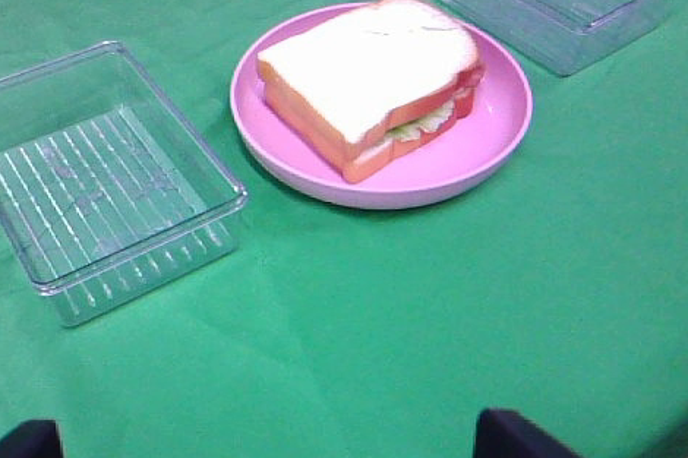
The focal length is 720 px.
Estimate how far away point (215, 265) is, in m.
0.456
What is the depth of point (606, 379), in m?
0.401
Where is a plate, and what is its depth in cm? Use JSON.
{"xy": [447, 167], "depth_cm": 49.7}
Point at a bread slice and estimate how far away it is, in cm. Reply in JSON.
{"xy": [381, 76], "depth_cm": 49.2}
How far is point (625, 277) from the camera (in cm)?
44.3
